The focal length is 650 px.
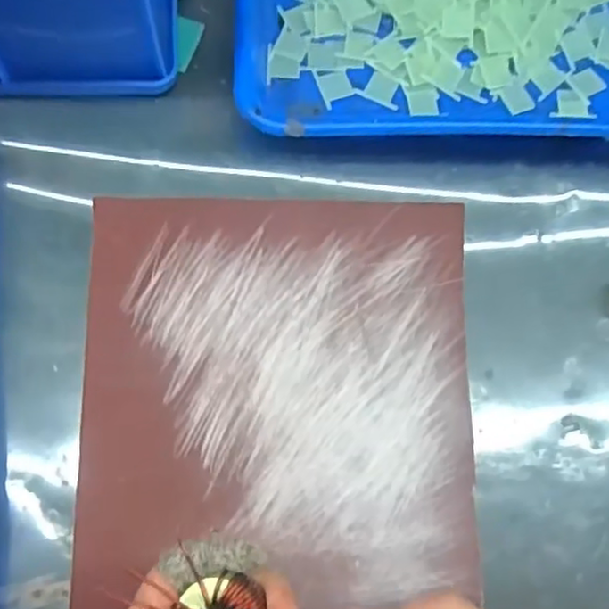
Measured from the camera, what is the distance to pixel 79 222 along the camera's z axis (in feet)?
1.326

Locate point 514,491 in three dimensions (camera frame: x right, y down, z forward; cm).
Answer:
(12.3, 11.3, 38.6)

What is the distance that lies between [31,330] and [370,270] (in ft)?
0.690

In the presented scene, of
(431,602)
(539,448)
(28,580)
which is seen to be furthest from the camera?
(539,448)

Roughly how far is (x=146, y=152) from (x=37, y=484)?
0.210 meters

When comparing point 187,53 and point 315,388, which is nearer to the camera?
point 315,388

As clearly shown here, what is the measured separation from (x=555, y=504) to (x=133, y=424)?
25.3 cm

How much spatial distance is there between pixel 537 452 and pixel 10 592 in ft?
1.034

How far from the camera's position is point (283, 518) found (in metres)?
0.367

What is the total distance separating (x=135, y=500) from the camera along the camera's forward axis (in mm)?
356

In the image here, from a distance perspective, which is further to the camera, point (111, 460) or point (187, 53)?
point (187, 53)

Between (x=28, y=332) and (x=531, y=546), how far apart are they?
0.323 metres

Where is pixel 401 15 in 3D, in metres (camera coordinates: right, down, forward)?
(0.061, -0.184, 0.451)

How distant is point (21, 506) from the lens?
352mm

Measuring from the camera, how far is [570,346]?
41.5 cm

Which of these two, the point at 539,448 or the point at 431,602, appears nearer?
the point at 431,602

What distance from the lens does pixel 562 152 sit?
44.2 centimetres

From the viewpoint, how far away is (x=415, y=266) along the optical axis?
41.7 centimetres

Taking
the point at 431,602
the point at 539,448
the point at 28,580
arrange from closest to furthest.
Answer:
the point at 431,602
the point at 28,580
the point at 539,448

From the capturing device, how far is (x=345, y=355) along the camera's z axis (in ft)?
1.306

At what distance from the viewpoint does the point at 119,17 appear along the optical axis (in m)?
0.386

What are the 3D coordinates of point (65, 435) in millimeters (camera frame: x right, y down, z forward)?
(-140, 77, 366)

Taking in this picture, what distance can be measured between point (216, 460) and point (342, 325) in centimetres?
11.2
